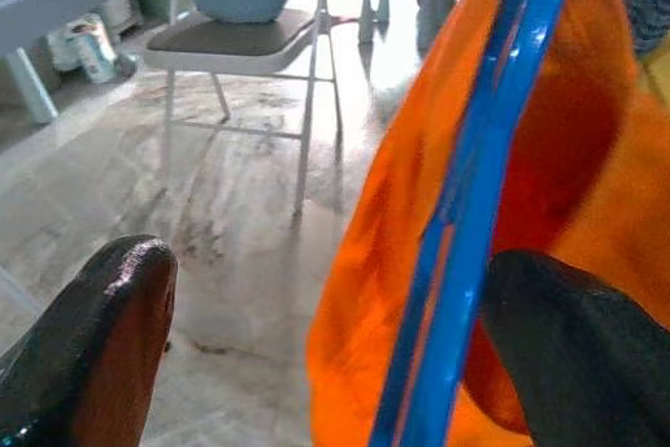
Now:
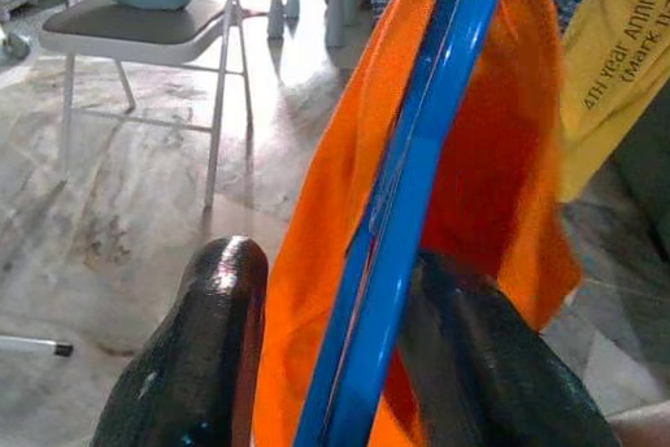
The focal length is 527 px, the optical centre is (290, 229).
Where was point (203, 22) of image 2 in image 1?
[293, 32]
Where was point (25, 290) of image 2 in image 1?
hidden
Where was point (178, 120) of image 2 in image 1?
[269, 128]
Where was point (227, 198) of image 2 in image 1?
[317, 203]
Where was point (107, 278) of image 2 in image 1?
[202, 280]
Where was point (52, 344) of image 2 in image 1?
hidden
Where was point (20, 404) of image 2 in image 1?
hidden
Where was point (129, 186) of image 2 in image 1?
[223, 192]
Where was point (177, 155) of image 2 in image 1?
[268, 162]
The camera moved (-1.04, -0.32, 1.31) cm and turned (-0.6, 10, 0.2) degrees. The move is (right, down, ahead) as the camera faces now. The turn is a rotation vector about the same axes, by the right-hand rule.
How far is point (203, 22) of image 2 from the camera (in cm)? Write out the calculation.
Match in image 1: (293, 32)
Lens distortion: small
With the camera's turn undone = (293, 32) rotated by (0.6, -10, -0.2) degrees = (199, 23)
Parallax in x = 199 − 203 = -4 px, too small to triangulate
Estimated depth ≈ 122.1 cm
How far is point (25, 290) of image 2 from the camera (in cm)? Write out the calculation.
Match in image 1: hidden, so can't triangulate
Estimated depth ≈ 111.5 cm
